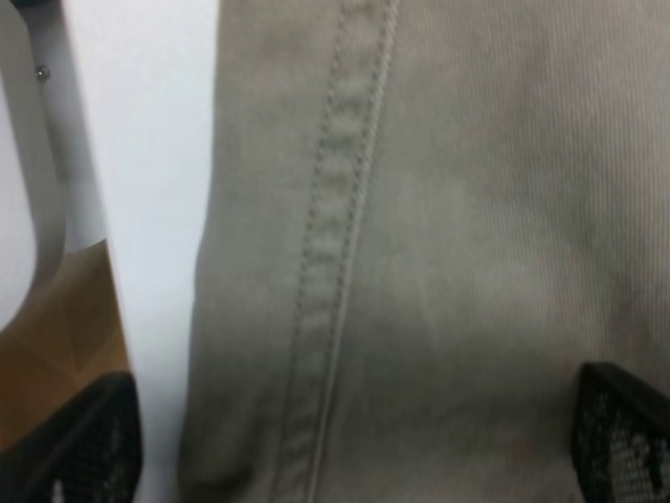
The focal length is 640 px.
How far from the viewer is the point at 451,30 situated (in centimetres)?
9.1

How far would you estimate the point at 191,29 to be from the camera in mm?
92

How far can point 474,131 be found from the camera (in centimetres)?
9.7

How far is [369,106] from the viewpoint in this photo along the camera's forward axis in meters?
0.093

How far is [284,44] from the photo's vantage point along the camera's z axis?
0.297 feet

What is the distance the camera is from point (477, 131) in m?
0.097

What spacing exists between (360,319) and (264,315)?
0.052 feet

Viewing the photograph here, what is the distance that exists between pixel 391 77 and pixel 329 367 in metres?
0.048

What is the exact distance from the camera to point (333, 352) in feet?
0.347

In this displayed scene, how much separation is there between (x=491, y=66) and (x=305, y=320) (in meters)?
0.048

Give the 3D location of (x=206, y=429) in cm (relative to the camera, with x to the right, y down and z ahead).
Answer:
(-2.3, 3.1, 11.2)

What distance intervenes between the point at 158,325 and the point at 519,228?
62 mm

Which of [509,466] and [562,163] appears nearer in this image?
[562,163]

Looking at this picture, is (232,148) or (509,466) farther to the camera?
(509,466)

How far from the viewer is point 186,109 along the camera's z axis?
96 millimetres

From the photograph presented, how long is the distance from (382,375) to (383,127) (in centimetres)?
4.2

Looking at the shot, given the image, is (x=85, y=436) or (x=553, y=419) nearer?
(x=85, y=436)

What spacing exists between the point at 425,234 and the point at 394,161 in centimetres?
1.3

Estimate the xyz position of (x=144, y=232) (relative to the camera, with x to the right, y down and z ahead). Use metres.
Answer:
(-0.031, -0.003, 0.103)

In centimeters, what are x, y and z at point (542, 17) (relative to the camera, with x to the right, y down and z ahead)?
(2.9, -3.3, 9.2)

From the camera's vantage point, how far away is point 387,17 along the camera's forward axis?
8.9cm
